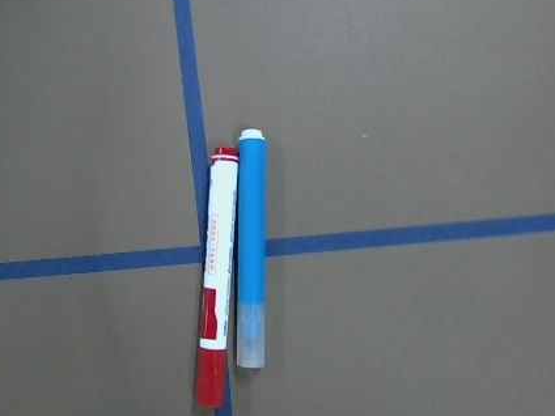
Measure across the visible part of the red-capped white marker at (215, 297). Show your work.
Actual span ≈ 14.4 cm
Opposite edges: (208, 405), (226, 147)
Span in the image = √((226 - 208)² + (405 - 147)²) = 259 px
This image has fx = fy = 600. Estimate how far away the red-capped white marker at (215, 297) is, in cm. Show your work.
Depth = focal length · actual span / span in the image = 600 · 14.4 / 259 = 33.4 cm
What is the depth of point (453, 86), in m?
0.355
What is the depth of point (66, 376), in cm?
34.8
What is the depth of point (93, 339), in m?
0.349
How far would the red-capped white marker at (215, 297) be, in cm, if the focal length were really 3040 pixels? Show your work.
Depth = focal length · actual span / span in the image = 3040 · 14.4 / 259 = 169.0 cm
